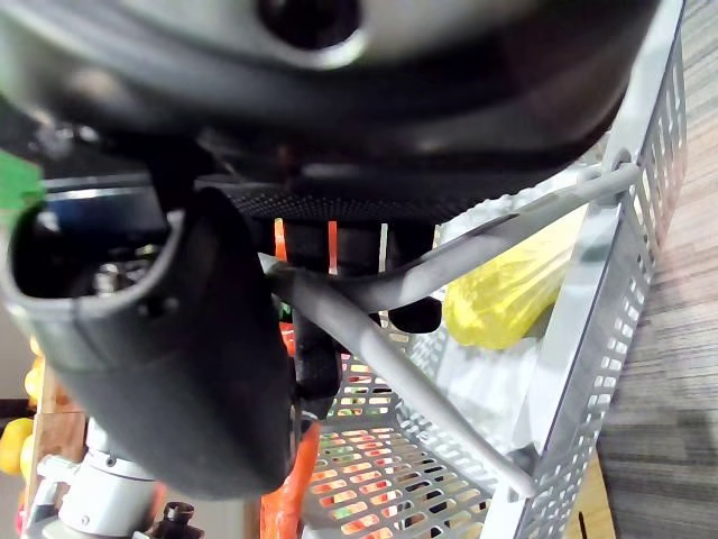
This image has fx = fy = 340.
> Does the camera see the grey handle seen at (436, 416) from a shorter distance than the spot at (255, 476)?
No
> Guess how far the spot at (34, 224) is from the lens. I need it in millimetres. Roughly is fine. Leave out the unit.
46
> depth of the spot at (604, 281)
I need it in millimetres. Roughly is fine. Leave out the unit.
137
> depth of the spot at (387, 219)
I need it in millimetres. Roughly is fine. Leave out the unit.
78
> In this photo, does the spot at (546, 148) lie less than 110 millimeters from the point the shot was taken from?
Yes
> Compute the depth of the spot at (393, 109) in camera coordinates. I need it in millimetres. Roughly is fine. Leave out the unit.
44
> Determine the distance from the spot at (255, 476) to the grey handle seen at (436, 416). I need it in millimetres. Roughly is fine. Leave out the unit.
49
